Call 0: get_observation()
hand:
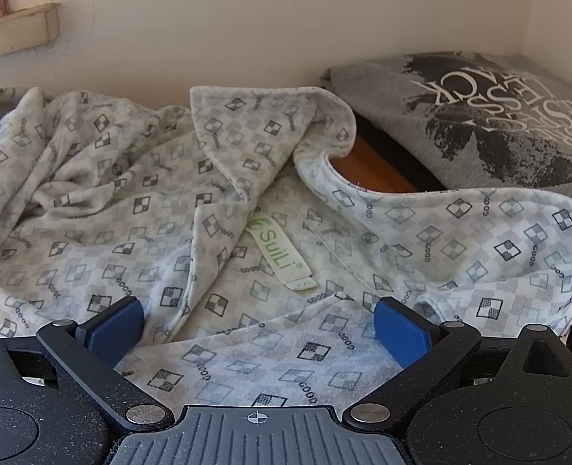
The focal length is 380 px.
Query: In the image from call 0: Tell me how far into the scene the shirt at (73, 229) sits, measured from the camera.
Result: Around 23.8 cm.
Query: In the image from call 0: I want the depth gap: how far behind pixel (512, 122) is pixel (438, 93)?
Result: Around 5.1 cm.
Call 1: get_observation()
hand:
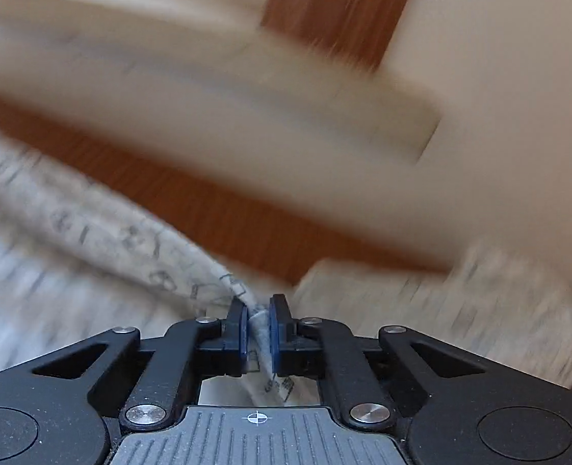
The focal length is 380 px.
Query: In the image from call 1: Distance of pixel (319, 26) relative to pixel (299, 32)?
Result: Around 1.2 cm.
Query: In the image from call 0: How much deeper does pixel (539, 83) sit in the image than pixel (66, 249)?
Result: Around 8.5 cm.
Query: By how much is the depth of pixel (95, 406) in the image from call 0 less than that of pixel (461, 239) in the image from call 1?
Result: 20.5 cm.
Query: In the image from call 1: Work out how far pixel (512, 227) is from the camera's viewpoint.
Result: Around 25.4 cm.
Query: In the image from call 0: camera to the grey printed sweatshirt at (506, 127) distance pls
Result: Around 24.9 cm.
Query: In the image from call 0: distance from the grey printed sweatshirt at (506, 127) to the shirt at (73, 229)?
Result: Around 33.3 cm.
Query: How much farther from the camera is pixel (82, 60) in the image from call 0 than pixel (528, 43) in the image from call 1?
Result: 11.1 cm.
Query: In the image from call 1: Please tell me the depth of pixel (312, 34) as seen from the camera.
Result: Around 19.1 cm.
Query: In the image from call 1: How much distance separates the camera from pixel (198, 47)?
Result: Around 18.3 cm.
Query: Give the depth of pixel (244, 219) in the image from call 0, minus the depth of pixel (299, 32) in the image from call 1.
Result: 5.8 cm.
